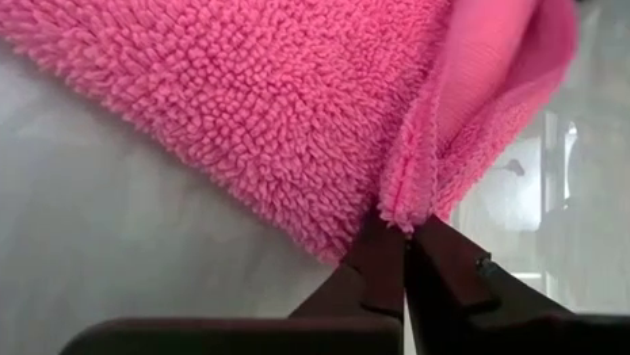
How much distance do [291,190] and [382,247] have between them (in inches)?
1.41

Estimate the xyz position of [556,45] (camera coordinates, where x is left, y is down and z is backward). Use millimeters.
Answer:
(-82, -45, -140)

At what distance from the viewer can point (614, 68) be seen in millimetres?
187

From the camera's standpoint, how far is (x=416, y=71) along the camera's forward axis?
0.129 meters

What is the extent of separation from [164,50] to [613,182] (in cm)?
18.3

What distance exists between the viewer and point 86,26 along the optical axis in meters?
0.092

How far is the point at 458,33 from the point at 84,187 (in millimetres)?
110

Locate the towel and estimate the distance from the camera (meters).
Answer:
(231, 57), 0.105 meters

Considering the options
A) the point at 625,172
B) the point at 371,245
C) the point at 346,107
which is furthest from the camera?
the point at 625,172

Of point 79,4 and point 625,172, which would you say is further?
point 625,172

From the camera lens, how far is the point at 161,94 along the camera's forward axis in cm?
9.8

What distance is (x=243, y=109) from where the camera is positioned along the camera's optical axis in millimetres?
105

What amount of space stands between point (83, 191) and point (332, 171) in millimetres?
55

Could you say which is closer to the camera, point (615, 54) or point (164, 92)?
point (164, 92)

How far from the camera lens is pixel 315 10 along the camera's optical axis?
11.8cm

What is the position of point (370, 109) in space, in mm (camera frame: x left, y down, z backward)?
(-16, -19, -121)

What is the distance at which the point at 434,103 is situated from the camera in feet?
0.399

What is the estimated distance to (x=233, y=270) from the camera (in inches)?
4.22
